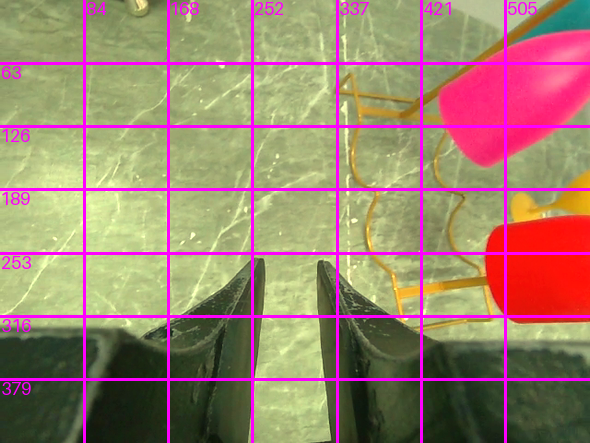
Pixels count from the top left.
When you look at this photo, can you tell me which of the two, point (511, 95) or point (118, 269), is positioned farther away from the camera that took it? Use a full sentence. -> Between point (511, 95) and point (118, 269), the more distant from the lens is point (118, 269).
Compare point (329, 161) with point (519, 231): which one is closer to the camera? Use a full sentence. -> Between point (329, 161) and point (519, 231), the lens is nearest to point (519, 231).
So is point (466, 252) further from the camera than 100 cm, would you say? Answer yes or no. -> No
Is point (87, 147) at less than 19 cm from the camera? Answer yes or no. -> No
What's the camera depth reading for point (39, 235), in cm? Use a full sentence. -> The camera is separated from point (39, 235) by 33 cm.
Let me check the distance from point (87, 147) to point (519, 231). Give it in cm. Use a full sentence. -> Between point (87, 147) and point (519, 231), the distance is 40 cm.
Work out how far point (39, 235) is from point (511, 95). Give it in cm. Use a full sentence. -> The Euclidean distance from point (39, 235) to point (511, 95) measures 41 cm.
